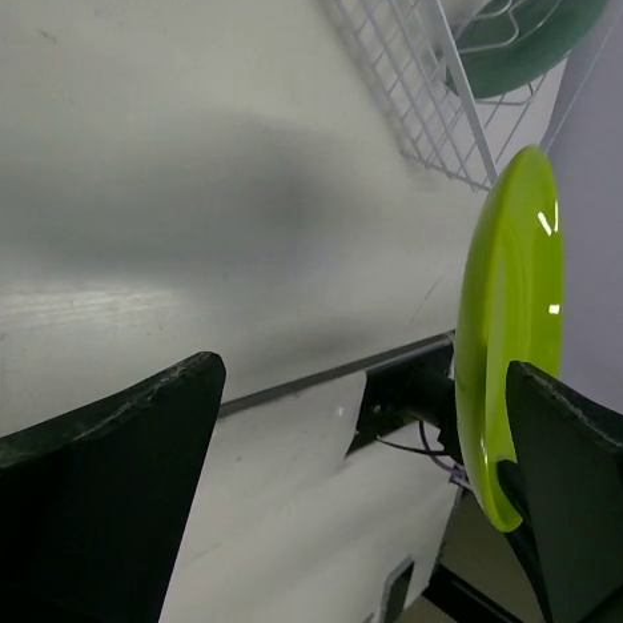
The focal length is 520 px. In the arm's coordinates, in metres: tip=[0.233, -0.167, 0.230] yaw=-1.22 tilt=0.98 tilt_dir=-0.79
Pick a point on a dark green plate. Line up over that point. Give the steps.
Dark green plate: at (495, 71)
Spot straight below the gripper: (27, 212)
Offset right in the picture ≈ 0.322 m
Offset up in the picture ≈ 0.046 m
Picture right, in the arm's axes = (cos(yaw), sin(yaw)) = (cos(-1.22), sin(-1.22)) = (0.344, -0.939)
Picture up, in the arm's axes = (-sin(yaw), cos(yaw)) = (0.939, 0.344)
Move = offset right · picture right + offset up · picture up = 0.322 · (0.344, -0.939) + 0.046 · (0.939, 0.344) = (0.154, -0.287) m
New position = tip + move = (0.233, -0.167) + (0.154, -0.287) = (0.387, -0.454) m
Length of the move = √(0.154² + (-0.287)²) = 0.326 m
Lined up already (within 0.02 m)? 0.326 ≥ 0.02, so no
